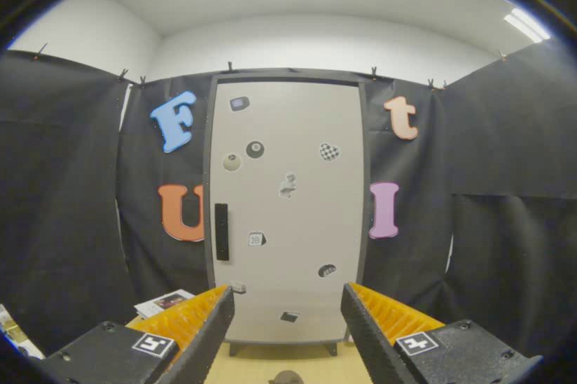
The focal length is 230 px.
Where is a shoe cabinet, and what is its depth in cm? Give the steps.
Location: (288, 210)
Edge pixels: (210, 210), (363, 213)
Size in the image = sqrt((363 - 210)^2 + (213 - 210)^2) = 153 px
Real size ≈ 35.8 cm
Depth = focal length * real size / size in the image = 230 * 35.8 / 153 = 53.8 cm
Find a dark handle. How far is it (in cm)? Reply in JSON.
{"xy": [221, 232], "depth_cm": 51.9}
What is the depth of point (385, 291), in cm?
109.2
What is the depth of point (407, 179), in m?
1.033
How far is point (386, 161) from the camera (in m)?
1.045
